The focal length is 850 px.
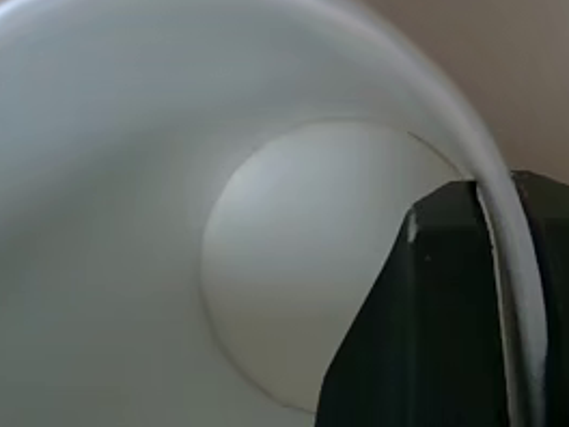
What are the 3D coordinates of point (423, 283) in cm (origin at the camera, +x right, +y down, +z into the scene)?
(1.1, 0.6, 7.0)

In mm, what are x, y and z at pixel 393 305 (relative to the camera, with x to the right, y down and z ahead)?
(9, 7, 70)

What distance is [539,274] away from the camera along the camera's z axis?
71mm

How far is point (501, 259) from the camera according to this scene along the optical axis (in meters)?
0.074

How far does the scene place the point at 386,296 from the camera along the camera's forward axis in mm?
72

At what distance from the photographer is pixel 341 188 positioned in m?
0.137

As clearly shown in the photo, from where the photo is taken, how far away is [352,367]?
7.0 cm

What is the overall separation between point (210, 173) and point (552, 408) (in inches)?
3.27

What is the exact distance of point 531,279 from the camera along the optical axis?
2.77 inches

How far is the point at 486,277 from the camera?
0.229 feet

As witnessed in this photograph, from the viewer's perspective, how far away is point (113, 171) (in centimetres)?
11.9

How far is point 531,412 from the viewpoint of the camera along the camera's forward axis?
67 mm

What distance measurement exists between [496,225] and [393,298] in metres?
0.012

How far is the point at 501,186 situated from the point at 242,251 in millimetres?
73

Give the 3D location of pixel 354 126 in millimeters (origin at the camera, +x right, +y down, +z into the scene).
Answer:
(11, -14, 136)
